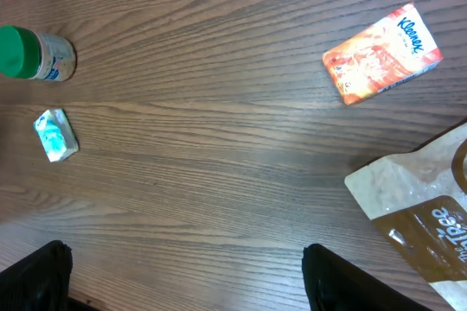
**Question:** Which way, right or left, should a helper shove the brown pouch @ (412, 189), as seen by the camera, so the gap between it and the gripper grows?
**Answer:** right

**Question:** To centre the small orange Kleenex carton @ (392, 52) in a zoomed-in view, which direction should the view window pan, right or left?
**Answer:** right

